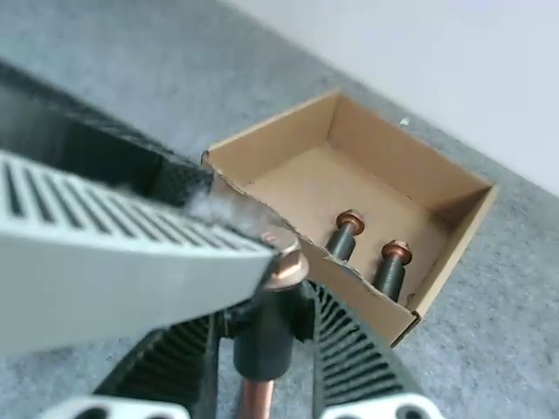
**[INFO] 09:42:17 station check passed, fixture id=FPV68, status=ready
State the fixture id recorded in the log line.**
FPV68

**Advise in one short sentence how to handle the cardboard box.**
Handle it gently, as thin cardboard walls can bend or tear if squeezed.

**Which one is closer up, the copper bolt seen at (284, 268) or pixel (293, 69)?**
the copper bolt seen at (284, 268)

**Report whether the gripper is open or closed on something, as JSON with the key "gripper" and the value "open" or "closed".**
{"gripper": "closed"}

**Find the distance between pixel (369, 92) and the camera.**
around 0.476 meters

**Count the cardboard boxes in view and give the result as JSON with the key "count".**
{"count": 1}

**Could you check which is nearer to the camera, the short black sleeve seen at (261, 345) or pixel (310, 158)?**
the short black sleeve seen at (261, 345)

